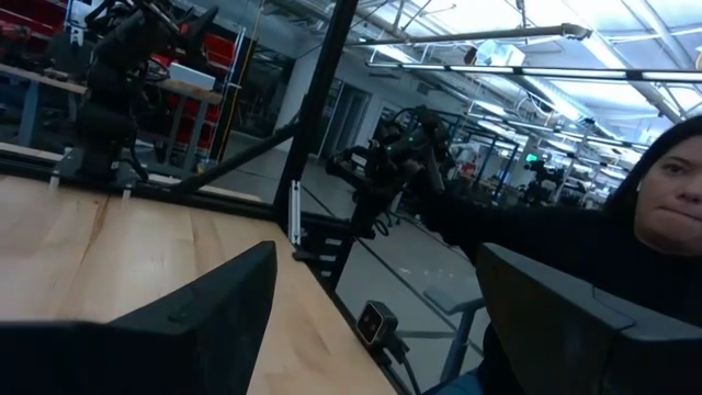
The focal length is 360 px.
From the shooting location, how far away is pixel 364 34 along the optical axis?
528.3 centimetres

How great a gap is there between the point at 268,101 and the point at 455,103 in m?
2.787

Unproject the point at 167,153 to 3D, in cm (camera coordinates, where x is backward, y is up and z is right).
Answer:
(-336.3, 45.5, -177.0)

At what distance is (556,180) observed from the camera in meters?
4.827

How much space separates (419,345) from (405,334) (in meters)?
0.116

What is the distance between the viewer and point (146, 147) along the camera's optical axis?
3298mm

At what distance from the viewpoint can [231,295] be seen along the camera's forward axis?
72 millimetres

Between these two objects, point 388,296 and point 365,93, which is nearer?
point 388,296

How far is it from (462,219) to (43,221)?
0.746 meters

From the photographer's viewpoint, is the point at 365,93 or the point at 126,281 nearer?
the point at 126,281

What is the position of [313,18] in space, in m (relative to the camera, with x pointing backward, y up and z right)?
(-5.161, 2.669, -0.584)

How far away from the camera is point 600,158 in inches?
194.62

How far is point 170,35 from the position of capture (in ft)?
1.873

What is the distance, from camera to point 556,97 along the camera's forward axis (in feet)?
16.816

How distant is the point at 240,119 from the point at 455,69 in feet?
10.530

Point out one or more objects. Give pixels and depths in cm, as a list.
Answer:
- person [658, 209]: 57.3 cm

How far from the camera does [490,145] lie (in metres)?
5.016
